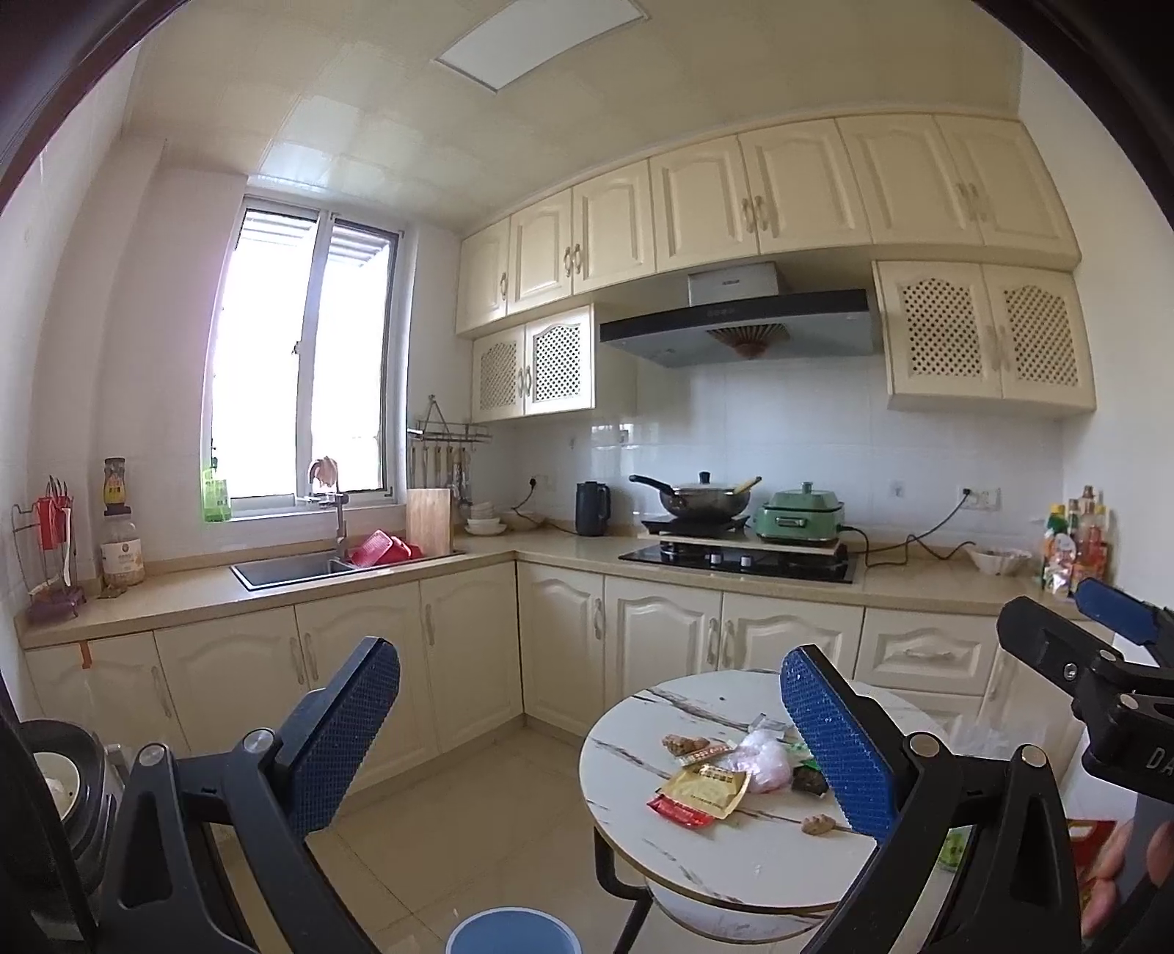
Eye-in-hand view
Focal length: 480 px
Q1. Does the green cooker stretch wider than 0.9 feet?
A1. No.

